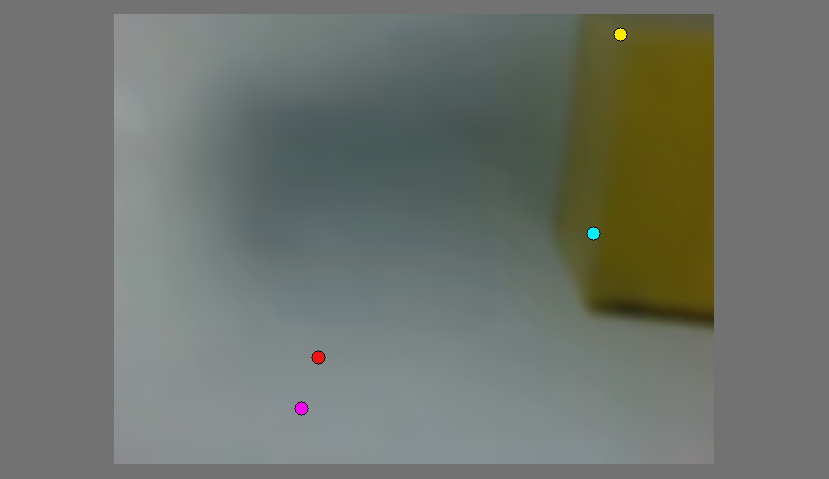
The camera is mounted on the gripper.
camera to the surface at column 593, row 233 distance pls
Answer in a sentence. From the lens, the surface at column 593, row 233 is about 14.8 centimeters away.
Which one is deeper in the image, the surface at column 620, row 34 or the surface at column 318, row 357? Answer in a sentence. As for the surface at column 318, row 357 and the surface at column 620, row 34, the farther away is the surface at column 318, row 357.
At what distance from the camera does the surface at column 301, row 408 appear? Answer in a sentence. From the look of it, the surface at column 301, row 408 is 19.5 centimeters from the camera.
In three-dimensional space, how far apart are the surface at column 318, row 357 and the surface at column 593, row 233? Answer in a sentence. The segment joining the surface at column 318, row 357 and the surface at column 593, row 233 has a length of 6.5 centimeters.
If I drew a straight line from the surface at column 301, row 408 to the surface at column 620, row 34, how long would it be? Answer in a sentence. Going straight from the surface at column 301, row 408 to the surface at column 620, row 34 covers 9.0 centimeters.
